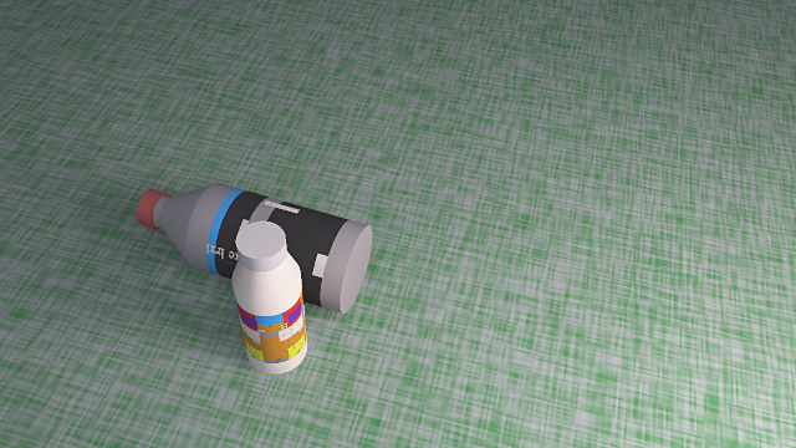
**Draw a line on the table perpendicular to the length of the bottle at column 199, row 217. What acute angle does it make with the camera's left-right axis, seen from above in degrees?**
74 degrees

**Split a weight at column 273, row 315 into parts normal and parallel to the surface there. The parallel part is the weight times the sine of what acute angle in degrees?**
90 degrees

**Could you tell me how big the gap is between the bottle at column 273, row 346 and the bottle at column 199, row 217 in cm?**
0.7 cm

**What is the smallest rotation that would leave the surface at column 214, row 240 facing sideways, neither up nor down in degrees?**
38 degrees

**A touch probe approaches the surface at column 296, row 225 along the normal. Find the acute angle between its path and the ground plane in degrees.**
86 degrees

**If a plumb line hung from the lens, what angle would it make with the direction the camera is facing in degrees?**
41 degrees

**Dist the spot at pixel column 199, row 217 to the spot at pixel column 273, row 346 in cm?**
11.3 cm

